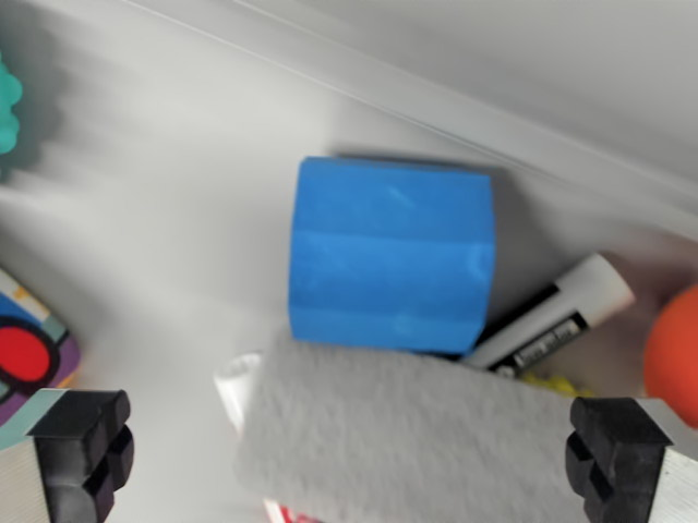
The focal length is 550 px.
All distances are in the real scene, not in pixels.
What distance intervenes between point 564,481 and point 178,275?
0.445 ft

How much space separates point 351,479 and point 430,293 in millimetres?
58

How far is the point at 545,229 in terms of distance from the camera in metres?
0.182

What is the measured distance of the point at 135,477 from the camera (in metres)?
0.216

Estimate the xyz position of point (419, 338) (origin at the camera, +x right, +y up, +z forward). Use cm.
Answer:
(1.7, -2.1, 15.0)

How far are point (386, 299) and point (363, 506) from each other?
0.058m

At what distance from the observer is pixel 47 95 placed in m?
0.177

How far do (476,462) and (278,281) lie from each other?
0.286ft

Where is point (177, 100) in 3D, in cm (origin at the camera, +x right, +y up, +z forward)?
(-5.7, 5.1, 17.6)

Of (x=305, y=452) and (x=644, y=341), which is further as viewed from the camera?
(x=644, y=341)

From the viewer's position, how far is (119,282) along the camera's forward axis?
19.4 cm

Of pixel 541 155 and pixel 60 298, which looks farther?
pixel 60 298

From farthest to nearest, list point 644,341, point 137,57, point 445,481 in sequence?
point 644,341 → point 137,57 → point 445,481

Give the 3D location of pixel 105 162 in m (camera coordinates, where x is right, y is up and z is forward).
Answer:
(-0.082, 0.033, 0.182)

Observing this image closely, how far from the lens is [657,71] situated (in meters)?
0.169

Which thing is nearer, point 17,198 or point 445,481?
point 445,481

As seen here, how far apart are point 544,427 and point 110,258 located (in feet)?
0.487

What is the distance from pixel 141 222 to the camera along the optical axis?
187 millimetres

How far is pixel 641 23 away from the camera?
0.166m

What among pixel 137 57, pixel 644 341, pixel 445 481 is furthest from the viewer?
pixel 644 341

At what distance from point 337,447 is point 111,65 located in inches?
5.32

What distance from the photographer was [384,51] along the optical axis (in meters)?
0.169

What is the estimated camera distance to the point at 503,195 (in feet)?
0.589
